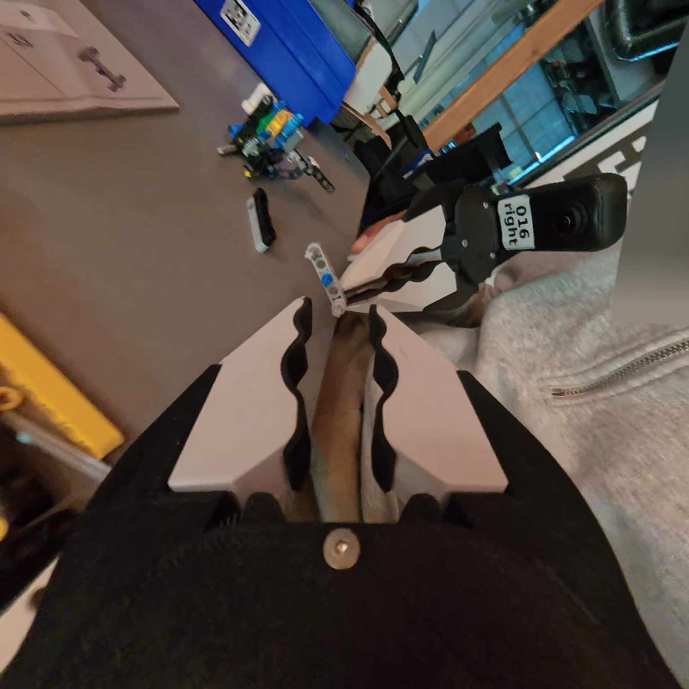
Prompt: checking depth order, the partly built colourful model at (264, 136) or the assembly at (326, 279) nearer the camera?
Response: the assembly

Prompt: Of the blue bin at (281, 32) and pixel (607, 1), which one is farther from the camera?
Response: pixel (607, 1)

Prompt: How far back from the lens is pixel (682, 656)?
Response: 119 mm

Prompt: How far off is pixel (5, 474) from whoever took this picture?
Response: 85 mm

Prompt: How much distance separates the camera from pixel (297, 416)?
Response: 79 mm

Prompt: Camera-to-pixel (563, 417) range?
Response: 195 mm

Prompt: depth of pixel (547, 91)
Response: 4782 mm

